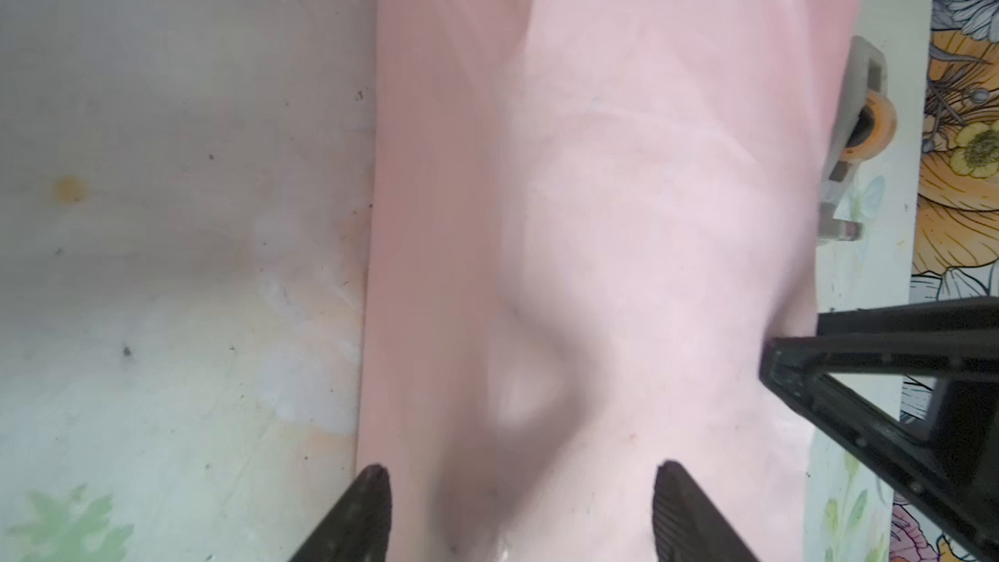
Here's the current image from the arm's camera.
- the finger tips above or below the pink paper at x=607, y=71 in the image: below
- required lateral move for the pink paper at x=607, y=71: right
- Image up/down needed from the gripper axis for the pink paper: up
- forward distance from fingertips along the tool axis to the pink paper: 33 millimetres
